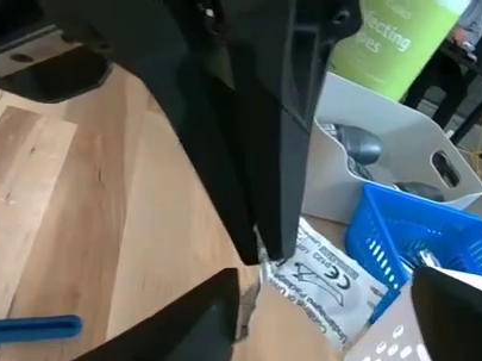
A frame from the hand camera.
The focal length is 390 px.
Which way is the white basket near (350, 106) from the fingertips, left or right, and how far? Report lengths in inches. 2 inches right.
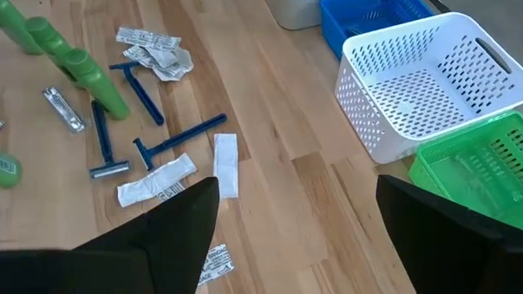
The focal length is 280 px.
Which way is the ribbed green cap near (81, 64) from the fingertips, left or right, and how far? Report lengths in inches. 8 inches left.
